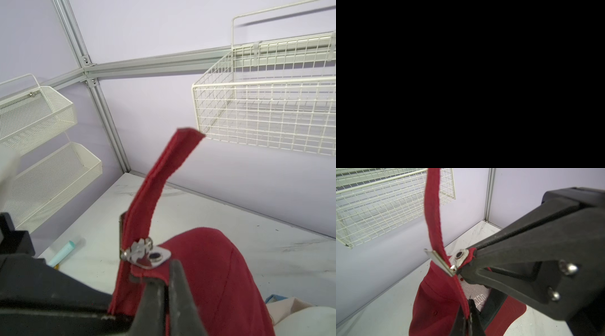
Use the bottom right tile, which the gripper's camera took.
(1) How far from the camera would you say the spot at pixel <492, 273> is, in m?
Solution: 0.076 m.
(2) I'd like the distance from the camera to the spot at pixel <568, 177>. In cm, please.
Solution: 41.9 cm.
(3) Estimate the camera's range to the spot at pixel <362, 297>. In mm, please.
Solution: 386 mm.
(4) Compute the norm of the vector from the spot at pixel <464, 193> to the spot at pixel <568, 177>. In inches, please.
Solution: 18.5 in.
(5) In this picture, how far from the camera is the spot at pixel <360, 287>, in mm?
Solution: 364 mm.
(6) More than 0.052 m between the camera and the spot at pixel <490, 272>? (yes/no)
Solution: Yes.
